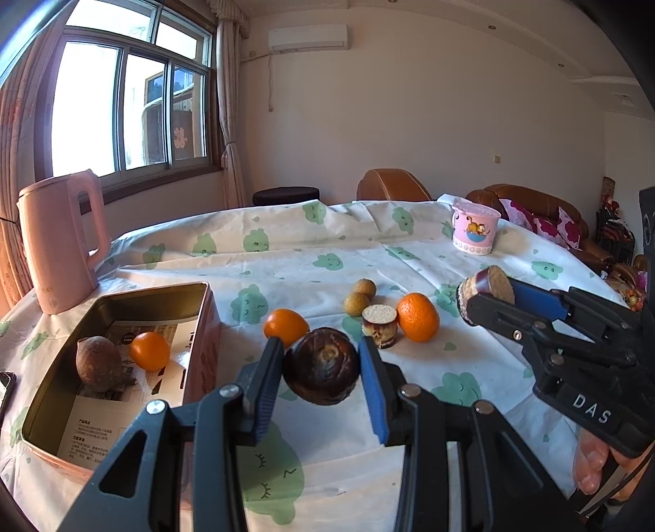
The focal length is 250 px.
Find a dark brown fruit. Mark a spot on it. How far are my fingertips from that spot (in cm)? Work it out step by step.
Where the fingertips would meet: at (320, 345), depth ≈ 13.1 cm
Dark brown fruit: at (321, 370), depth ≈ 10.7 cm
Ahead = object depth − fingertip depth = 10.7 − 13.1 = -2.4 cm
Right of the fingertips ≈ 0.1 cm
Down from the fingertips ≈ 0.6 cm
Distance = √(ahead² + right² + down²) = √((-2.4)² + 0.1² + 0.6²) = 2.5 cm
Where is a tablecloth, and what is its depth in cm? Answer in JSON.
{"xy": [287, 262], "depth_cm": 37.8}
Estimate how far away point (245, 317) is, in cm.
25.5
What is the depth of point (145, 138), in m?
1.175
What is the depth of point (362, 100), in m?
1.970
